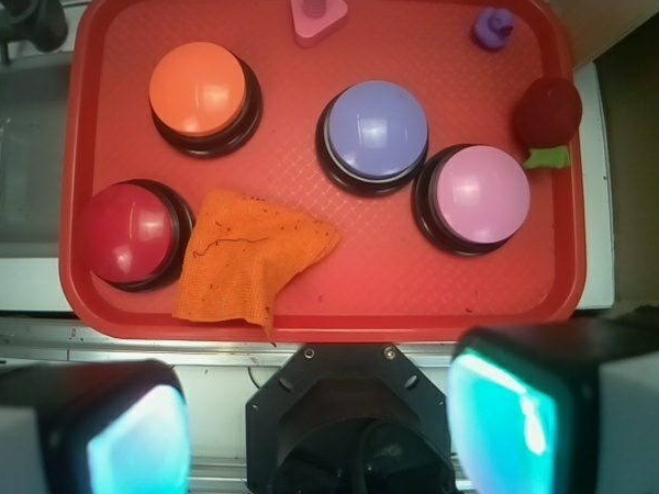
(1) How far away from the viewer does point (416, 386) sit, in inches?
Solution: around 10.7 in
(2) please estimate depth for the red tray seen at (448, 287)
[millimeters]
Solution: around 292 mm
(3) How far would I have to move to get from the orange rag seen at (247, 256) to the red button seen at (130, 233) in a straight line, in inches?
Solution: around 3.2 in
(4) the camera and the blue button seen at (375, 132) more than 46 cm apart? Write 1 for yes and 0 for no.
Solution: 0
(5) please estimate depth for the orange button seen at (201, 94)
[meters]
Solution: around 0.259 m
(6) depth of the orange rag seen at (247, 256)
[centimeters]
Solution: around 26.0 cm
